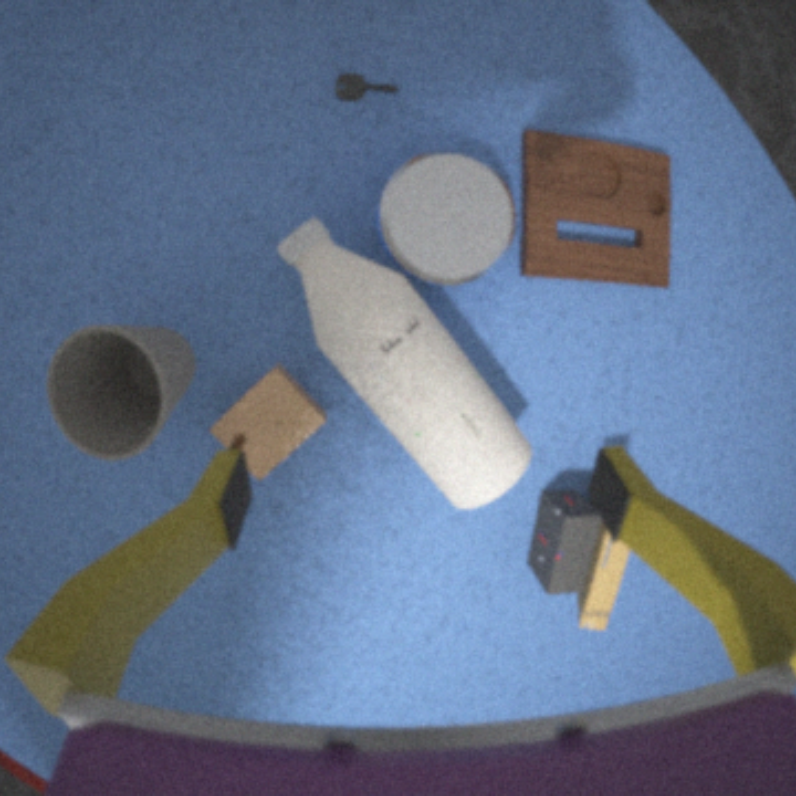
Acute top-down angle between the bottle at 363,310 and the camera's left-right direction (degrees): 52
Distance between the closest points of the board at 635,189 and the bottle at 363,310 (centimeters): 6.9
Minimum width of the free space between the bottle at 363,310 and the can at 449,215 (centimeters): 0.5
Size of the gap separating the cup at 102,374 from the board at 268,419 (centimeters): 2.8
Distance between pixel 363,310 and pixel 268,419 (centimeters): 10.5
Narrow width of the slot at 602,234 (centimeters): 1.4
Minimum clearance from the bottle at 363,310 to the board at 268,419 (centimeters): 3.1
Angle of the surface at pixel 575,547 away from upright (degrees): 90
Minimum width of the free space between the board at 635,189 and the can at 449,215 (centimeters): 1.4
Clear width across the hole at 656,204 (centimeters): 1.8
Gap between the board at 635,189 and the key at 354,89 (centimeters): 8.8
